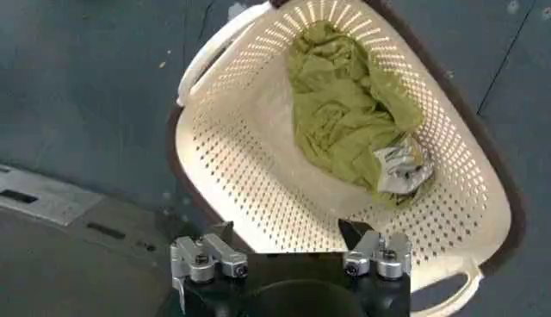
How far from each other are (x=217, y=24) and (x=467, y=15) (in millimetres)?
446

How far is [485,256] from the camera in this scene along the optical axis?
349 mm

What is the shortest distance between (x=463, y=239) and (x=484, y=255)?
0.034 m

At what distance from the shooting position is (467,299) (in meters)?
0.340

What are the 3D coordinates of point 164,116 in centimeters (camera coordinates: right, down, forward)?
(-25.5, -10.4, 65.0)

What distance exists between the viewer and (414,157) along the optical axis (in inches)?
18.20

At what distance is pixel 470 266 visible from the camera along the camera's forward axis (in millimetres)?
351

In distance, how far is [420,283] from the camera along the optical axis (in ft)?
1.275

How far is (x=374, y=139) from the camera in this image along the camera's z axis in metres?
0.493

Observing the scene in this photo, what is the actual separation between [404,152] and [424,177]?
0.174ft

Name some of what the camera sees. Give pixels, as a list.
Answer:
- laundry basket [250,163]

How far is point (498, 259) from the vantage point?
0.344 metres

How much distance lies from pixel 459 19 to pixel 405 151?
0.237 metres

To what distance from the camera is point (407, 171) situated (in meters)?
0.478

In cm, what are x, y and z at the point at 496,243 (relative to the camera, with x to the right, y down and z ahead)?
(26.7, 9.8, 34.1)
